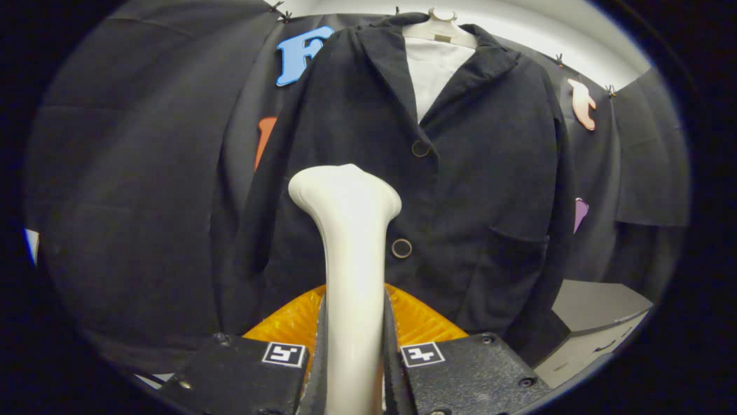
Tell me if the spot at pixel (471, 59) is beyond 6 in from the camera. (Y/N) Y
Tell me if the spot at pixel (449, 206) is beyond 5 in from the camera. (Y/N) Y
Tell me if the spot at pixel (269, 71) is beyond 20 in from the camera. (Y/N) Y
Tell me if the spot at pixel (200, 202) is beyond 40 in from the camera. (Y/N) N
